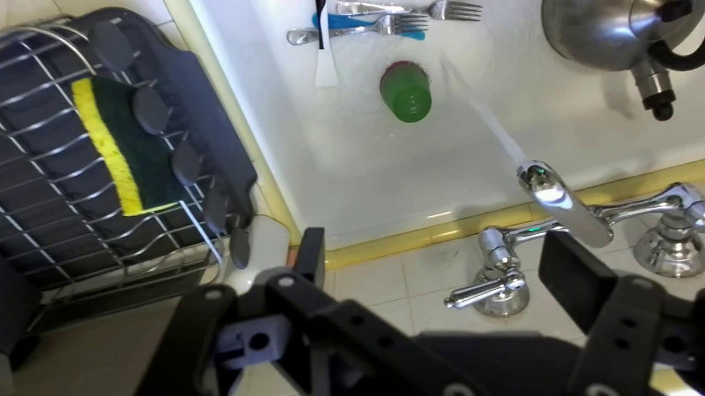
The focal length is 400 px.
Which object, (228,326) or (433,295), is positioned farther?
(433,295)

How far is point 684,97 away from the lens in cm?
65.8

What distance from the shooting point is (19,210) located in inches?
21.38

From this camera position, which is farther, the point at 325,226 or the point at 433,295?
the point at 325,226

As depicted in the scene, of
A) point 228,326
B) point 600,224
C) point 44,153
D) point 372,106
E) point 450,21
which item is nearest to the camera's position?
point 228,326

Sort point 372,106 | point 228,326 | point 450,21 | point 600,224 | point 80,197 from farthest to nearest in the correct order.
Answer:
point 372,106
point 450,21
point 80,197
point 600,224
point 228,326

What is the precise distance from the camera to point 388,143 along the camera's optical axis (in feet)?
2.329

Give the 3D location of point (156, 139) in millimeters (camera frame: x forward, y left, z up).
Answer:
(394, 195, 58)

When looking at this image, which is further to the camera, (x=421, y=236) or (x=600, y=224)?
(x=421, y=236)

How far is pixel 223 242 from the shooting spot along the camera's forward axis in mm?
534

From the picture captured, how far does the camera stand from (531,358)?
0.088 m

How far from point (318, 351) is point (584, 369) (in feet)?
0.181

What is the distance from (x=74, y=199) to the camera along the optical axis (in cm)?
53.3

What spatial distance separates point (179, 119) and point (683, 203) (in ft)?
1.802

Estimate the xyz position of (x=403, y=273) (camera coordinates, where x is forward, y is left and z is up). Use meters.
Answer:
(0.597, -0.071, -0.110)

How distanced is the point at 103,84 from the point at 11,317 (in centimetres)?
44.3

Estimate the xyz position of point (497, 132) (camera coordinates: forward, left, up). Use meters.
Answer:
(0.700, -0.244, 0.116)

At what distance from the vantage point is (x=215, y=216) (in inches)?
18.72

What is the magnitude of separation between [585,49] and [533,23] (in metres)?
0.084

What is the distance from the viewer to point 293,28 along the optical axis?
60.3 centimetres

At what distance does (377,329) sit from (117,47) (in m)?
0.399

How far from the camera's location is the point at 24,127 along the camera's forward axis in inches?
18.43

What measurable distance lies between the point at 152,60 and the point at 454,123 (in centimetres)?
46.6
